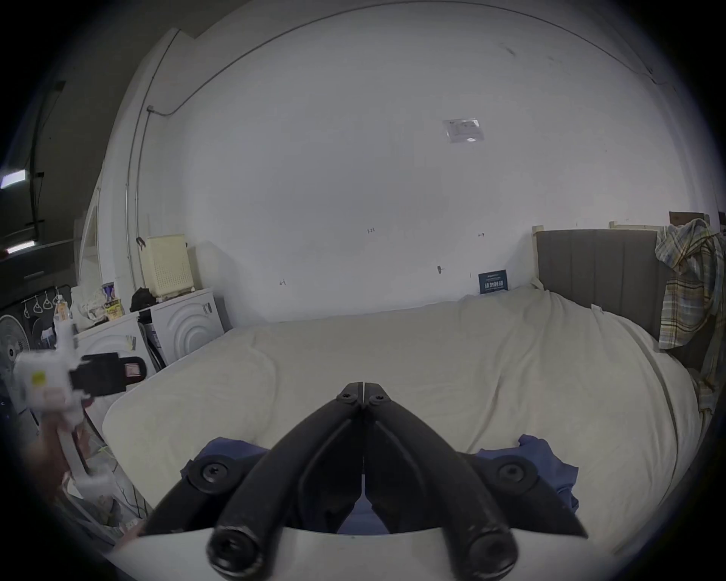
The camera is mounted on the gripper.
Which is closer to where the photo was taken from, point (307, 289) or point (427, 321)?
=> Point (427, 321)
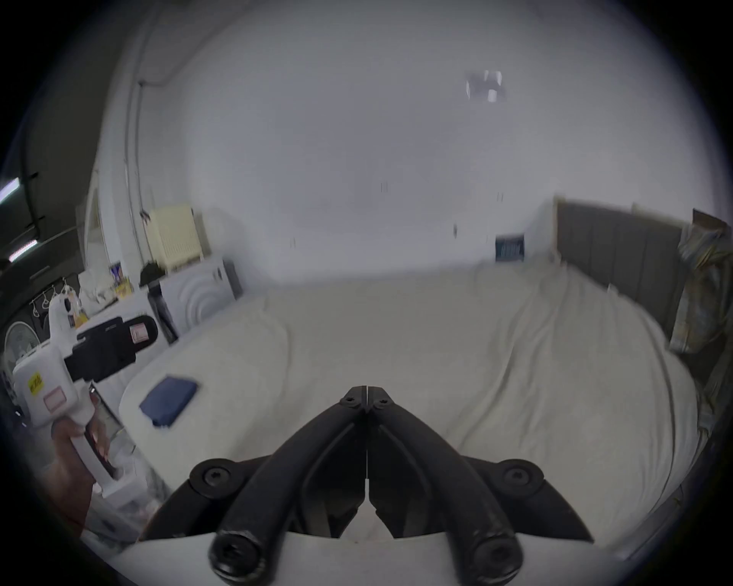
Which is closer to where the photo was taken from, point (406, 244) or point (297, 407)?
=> Point (297, 407)
